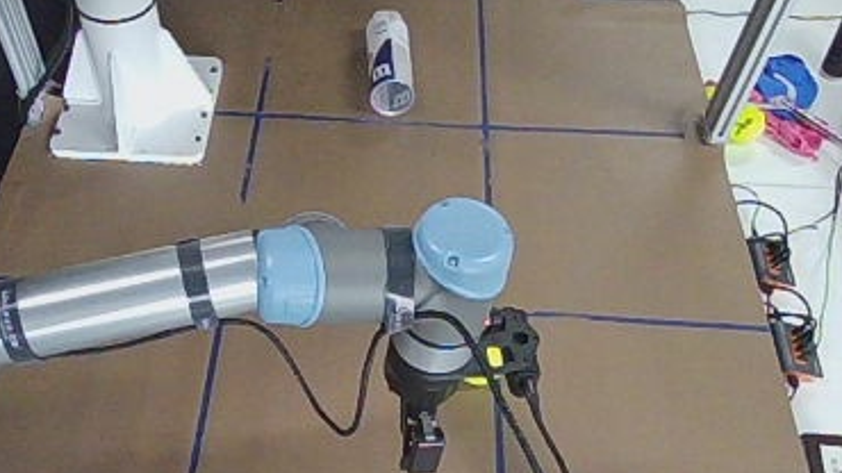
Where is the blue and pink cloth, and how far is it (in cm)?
(790, 78), 167.6 cm
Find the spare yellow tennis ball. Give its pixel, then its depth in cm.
(747, 126), 155.3 cm
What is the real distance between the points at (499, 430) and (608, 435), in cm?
14.5
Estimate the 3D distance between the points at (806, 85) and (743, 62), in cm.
47.0
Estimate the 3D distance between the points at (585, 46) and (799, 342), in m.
0.674
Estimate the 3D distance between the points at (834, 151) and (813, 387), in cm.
55.8
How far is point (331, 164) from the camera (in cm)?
140.6
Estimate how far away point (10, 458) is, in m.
1.098
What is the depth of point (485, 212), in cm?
63.3
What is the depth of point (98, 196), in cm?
136.5
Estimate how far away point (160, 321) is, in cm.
75.2
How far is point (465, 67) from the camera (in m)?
1.557
